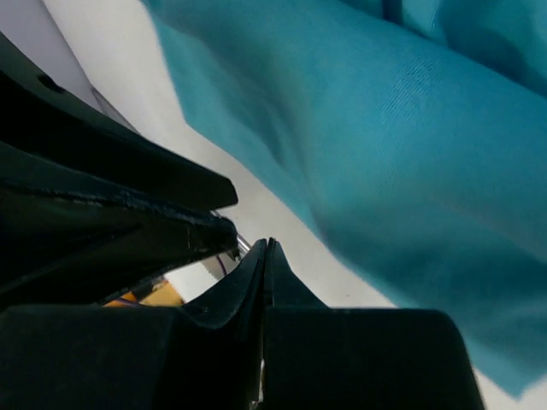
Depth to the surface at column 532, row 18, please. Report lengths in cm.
Around 6.5 cm.

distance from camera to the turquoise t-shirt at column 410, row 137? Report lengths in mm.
The turquoise t-shirt at column 410, row 137 sits about 83 mm away.

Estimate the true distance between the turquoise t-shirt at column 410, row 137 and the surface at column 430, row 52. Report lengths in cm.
About 1.9 cm, straight-line.

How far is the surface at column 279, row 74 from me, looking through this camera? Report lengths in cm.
Roughly 10.8 cm from the viewpoint.

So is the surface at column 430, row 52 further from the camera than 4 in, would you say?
no

